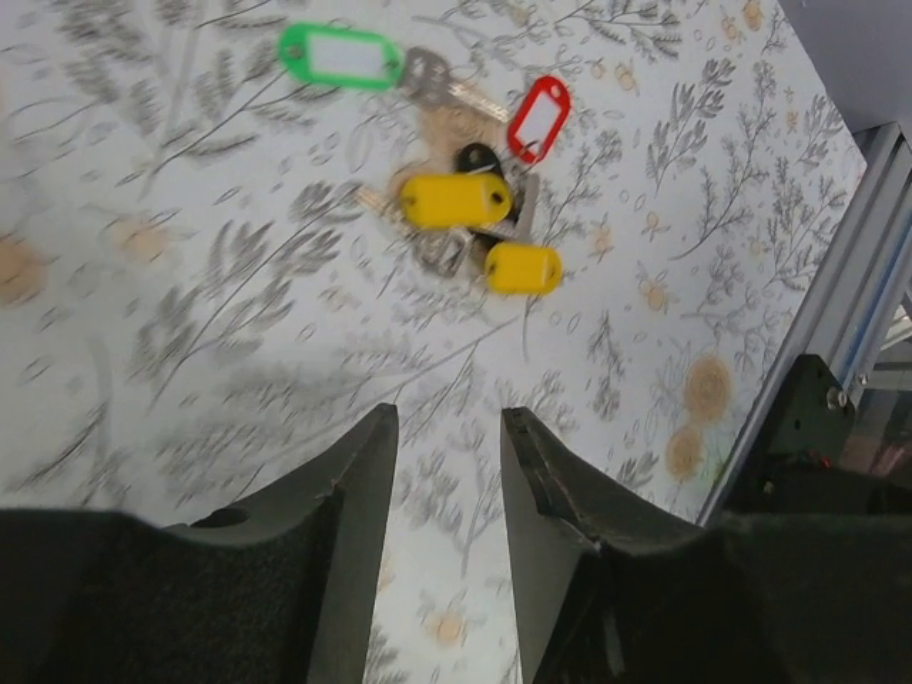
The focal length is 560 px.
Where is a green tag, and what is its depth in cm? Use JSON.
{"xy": [328, 56], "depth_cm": 21.5}
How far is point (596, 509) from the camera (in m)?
0.08
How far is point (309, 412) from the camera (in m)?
0.21
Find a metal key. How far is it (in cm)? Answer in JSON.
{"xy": [429, 84], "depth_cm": 23.5}
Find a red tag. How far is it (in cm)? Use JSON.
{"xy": [543, 113], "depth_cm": 26.2}
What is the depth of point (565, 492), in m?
0.09
